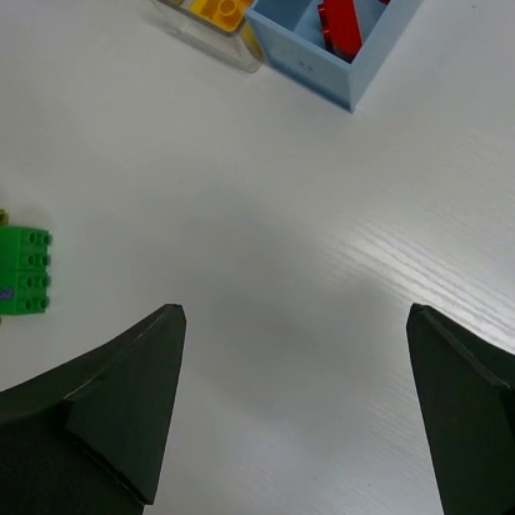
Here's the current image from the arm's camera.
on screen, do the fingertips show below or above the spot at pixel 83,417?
In the picture, the fingertips are above the spot at pixel 83,417.
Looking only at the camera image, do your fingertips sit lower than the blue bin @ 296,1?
Yes.
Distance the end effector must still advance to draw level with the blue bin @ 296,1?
0.267 m ahead.
